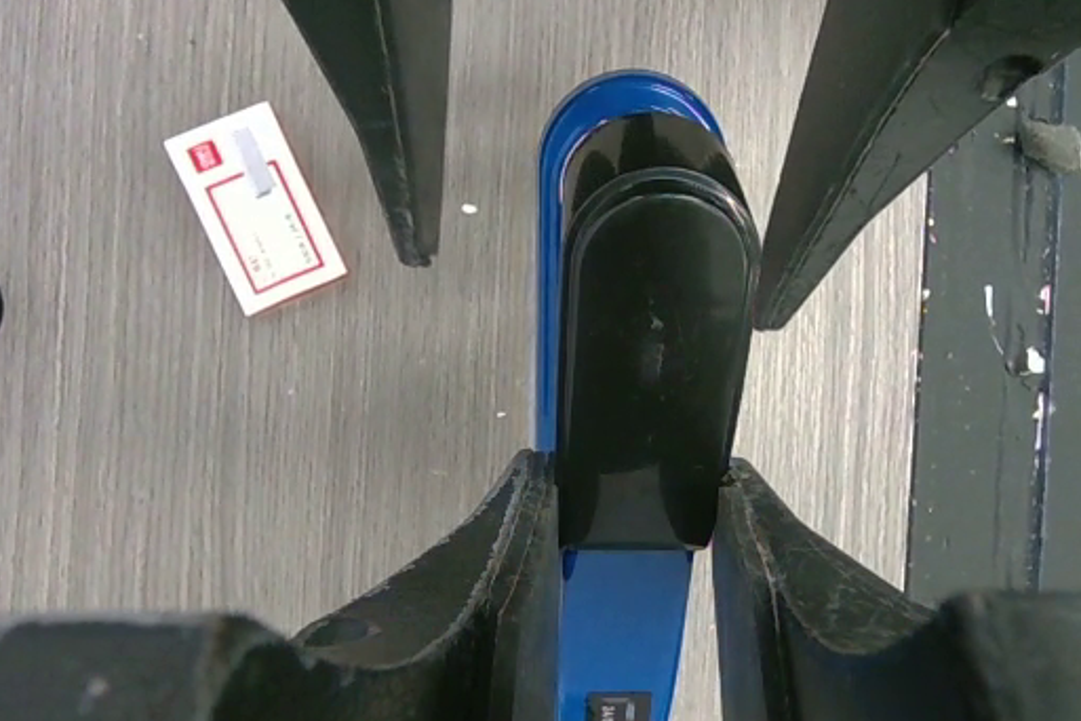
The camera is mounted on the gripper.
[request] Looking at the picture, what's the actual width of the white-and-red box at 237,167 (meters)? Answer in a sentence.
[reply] The estimated width of the white-and-red box at 237,167 is 0.039 meters.
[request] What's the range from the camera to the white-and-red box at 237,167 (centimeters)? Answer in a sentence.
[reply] The white-and-red box at 237,167 has a depth from the camera of 29.5 centimeters.
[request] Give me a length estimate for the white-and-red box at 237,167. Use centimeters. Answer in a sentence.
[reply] The object referred to as the white-and-red box at 237,167 is roughly 6.9 centimeters long.
